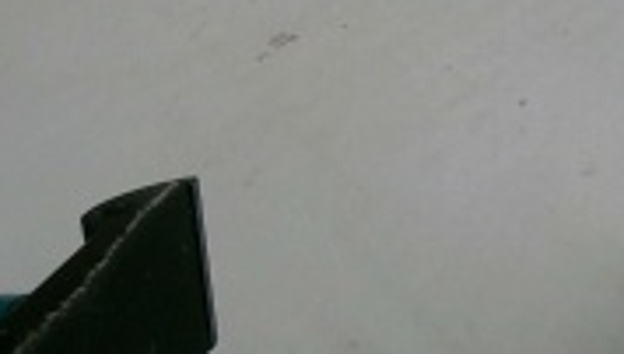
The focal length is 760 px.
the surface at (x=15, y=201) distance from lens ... 227 mm
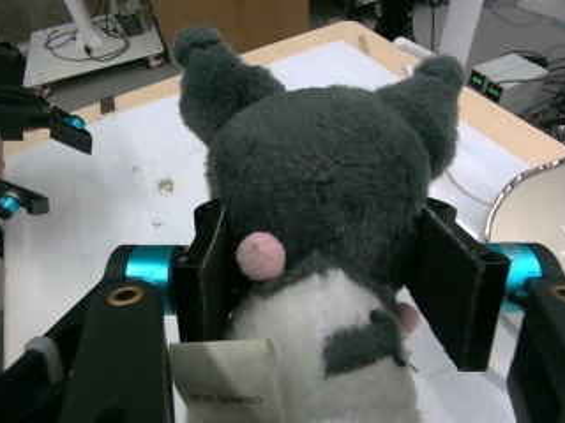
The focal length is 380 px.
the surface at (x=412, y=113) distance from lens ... 99 mm
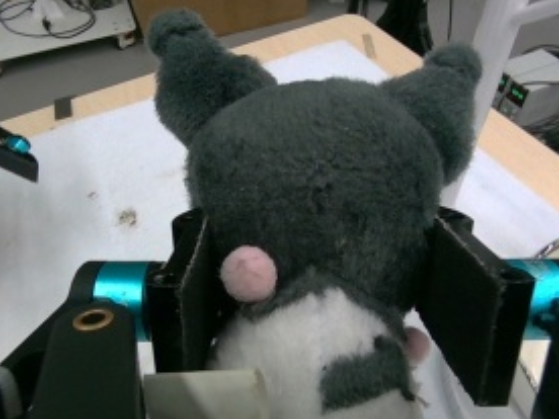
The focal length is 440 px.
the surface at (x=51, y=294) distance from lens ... 348 mm
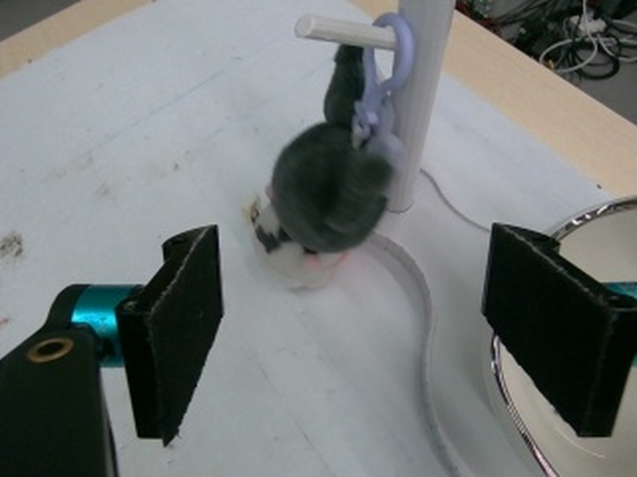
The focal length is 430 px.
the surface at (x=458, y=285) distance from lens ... 244 mm
